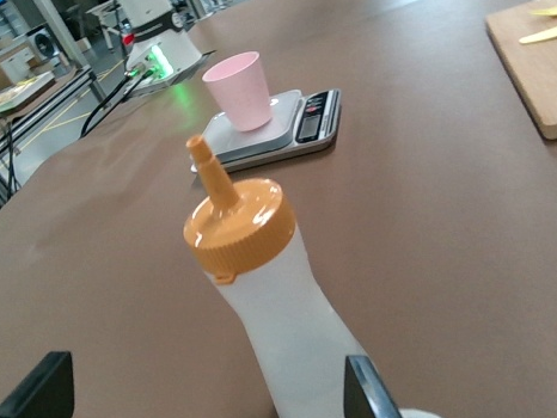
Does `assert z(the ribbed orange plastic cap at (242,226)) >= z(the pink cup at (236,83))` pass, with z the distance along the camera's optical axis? No.
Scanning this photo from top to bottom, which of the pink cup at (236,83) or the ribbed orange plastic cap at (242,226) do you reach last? The ribbed orange plastic cap.
